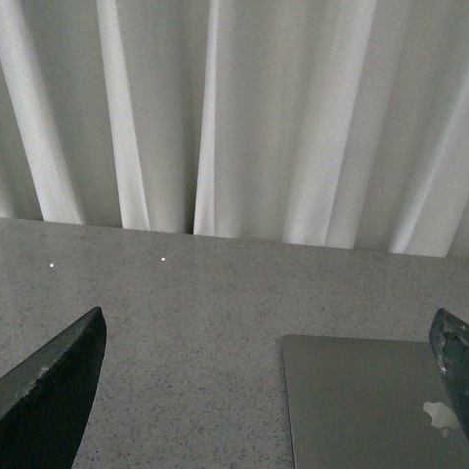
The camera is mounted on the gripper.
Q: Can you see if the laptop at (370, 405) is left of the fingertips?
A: no
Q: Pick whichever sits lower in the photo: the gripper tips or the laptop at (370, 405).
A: the laptop at (370, 405)
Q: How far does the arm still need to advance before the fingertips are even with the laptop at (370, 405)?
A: 0.18 m
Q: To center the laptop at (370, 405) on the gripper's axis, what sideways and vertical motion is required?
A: right: 0.14 m, down: 0.28 m
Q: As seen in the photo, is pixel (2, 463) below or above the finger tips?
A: below
